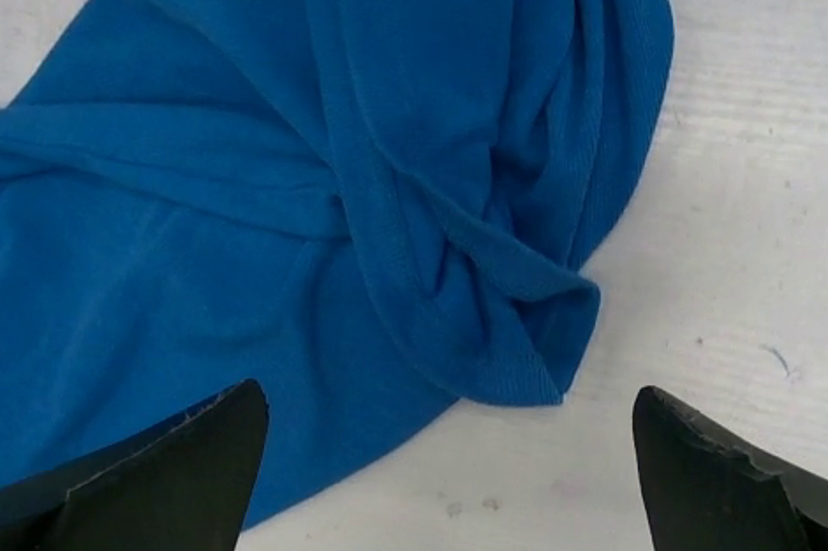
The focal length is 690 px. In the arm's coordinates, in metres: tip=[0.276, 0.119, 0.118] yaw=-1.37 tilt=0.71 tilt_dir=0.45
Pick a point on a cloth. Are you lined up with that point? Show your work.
Cloth: pixel (321, 157)
Where the gripper would land, going straight down: (508, 330)
Offset right in the image ≈ -0.064 m
Offset up in the image ≈ 0.055 m
Image right, in the arm's axes = (cos(yaw), sin(yaw)) = (cos(-1.37), sin(-1.37)) = (0.199, -0.980)
Image up, in the arm's axes = (-sin(yaw), cos(yaw)) = (0.980, 0.199)
Move = offset right × image right + offset up × image up = -0.064 × (0.199, -0.980) + 0.055 × (0.980, 0.199) = (0.041, 0.074) m
New position = tip + move = (0.276, 0.119) + (0.041, 0.074) = (0.317, 0.193) m
Distance to move = √(0.041² + 0.074²) = 0.085 m
Lined up (within 0.02 m)? 0.085 ≥ 0.02, so no
